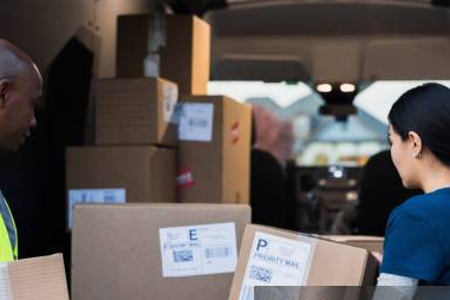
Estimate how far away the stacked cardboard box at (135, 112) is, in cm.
402.0
